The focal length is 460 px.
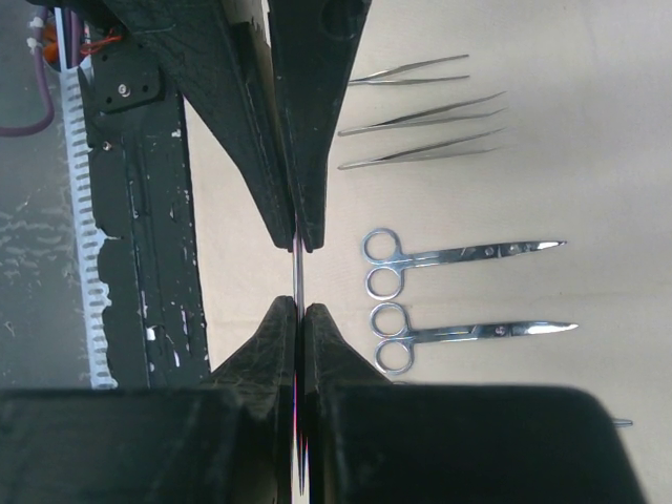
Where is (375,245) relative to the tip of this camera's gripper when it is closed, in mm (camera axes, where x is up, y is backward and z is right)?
(25, -192, 40)

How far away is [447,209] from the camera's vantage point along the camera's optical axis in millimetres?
327

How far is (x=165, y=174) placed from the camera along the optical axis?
0.391 m

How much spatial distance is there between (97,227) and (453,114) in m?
0.322

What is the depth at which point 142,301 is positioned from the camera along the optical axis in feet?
1.294

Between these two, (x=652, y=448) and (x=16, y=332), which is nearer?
(x=652, y=448)

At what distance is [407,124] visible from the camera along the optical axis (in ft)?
1.100

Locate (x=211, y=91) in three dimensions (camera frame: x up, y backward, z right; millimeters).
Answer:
(33, -91, -25)

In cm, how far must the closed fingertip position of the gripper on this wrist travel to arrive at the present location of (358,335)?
20.0

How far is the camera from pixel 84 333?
410mm

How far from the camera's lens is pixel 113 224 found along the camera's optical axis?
40.3cm

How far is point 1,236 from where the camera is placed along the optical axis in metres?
0.440

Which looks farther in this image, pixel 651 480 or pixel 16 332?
pixel 16 332

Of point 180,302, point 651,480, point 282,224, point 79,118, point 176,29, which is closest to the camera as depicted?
point 176,29

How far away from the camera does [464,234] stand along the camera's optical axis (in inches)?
12.75

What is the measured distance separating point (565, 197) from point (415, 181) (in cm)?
9.9

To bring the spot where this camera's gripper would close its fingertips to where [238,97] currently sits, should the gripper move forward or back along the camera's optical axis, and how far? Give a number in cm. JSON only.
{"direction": "back", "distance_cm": 5.6}

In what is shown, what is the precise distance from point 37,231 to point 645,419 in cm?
52.1

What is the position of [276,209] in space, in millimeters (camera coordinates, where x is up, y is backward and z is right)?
(12, -125, -17)

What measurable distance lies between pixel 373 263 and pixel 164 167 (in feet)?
0.666

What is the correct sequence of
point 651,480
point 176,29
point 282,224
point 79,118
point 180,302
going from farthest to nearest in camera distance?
point 79,118
point 180,302
point 651,480
point 282,224
point 176,29

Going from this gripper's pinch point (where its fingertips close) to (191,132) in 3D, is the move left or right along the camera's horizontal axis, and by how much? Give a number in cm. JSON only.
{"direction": "left", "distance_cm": 11.2}

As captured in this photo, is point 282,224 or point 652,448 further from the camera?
point 652,448

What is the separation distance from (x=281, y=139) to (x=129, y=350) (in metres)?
0.356

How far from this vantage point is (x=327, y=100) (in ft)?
0.315

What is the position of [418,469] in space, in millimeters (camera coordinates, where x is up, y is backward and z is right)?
(-15, -31, 6)

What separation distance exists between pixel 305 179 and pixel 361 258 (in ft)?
0.757
